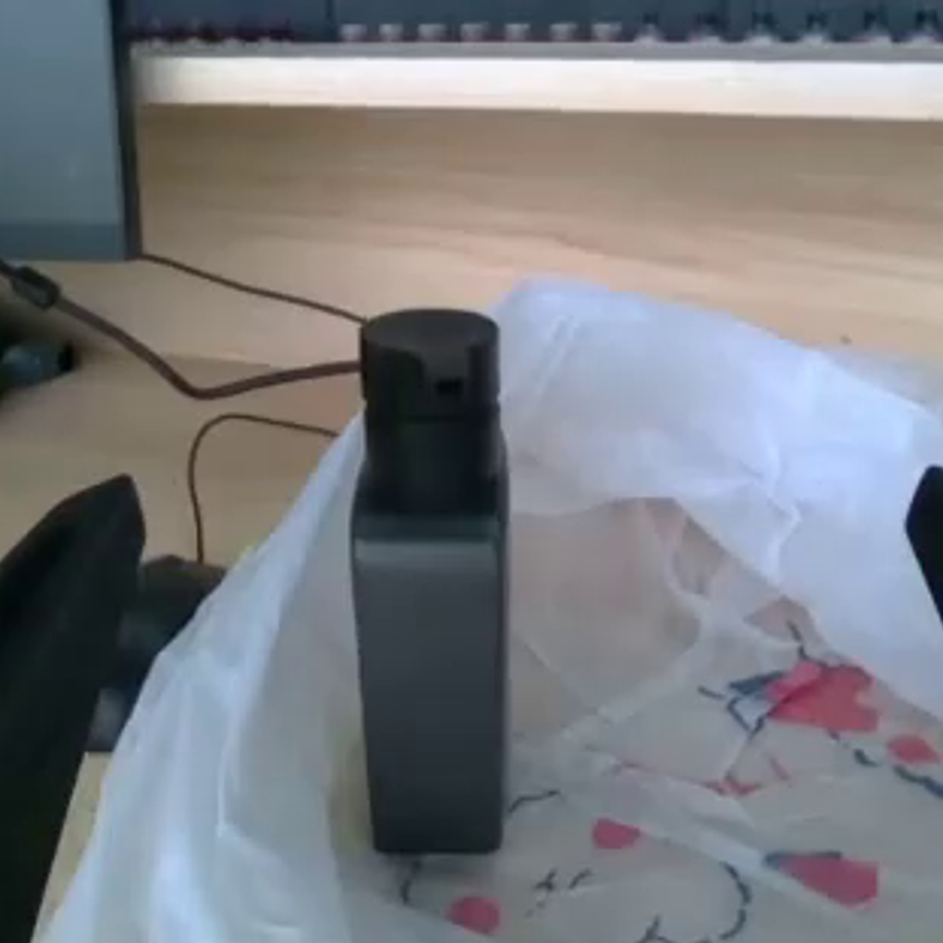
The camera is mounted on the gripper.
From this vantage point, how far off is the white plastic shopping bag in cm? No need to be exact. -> 36cm
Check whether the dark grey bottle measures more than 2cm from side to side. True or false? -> True
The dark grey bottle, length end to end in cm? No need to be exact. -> 14cm
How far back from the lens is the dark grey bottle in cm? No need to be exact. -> 23cm
